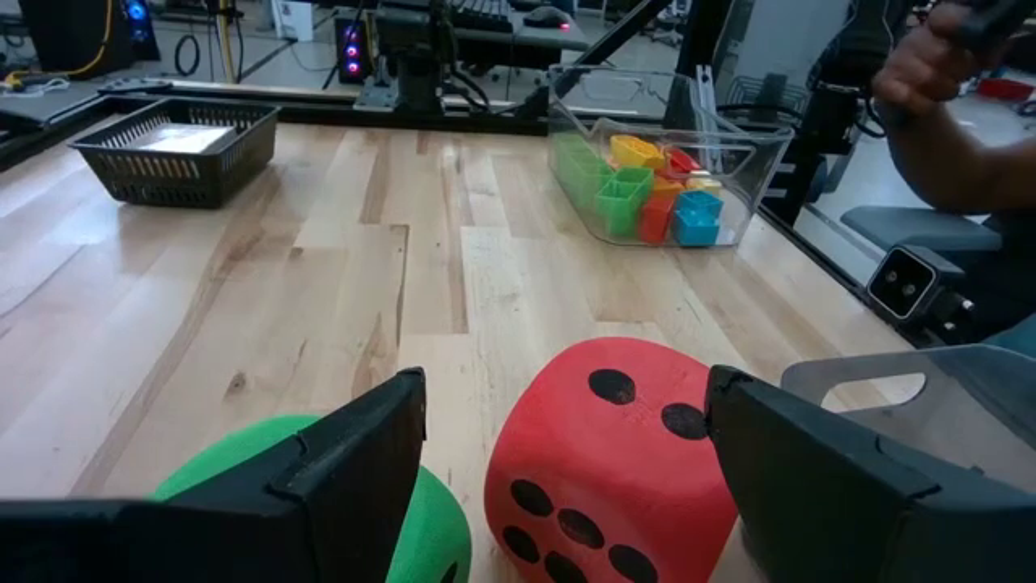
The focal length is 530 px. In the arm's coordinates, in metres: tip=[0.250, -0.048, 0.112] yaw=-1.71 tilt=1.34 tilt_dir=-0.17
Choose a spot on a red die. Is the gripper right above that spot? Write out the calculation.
Red die: pixel (607, 462)
Going straight down, the gripper lands: below the image
Error right in the image ~ 0.021 m
Error up in the image ~ 0.025 m
Image right, in the arm's axes = (cos(yaw), sin(yaw)) = (cos(-1.71), sin(-1.71)) = (-0.139, -0.990)
Image up, in the arm's axes = (-sin(yaw), cos(yaw)) = (0.990, -0.139)
Move = error right * image right + error up * image up = 0.021 * (-0.139, -0.990) + 0.025 * (0.990, -0.139) = (0.022, -0.024) m
Goal = tip + move = (0.250, -0.048) + (0.022, -0.024) = (0.272, -0.072) m
Length of the move = sqrt(0.022**2 + (-0.024)**2) = 0.033 m
Lined up (within 0.02 m)? 0.033 >= 0.02, so no
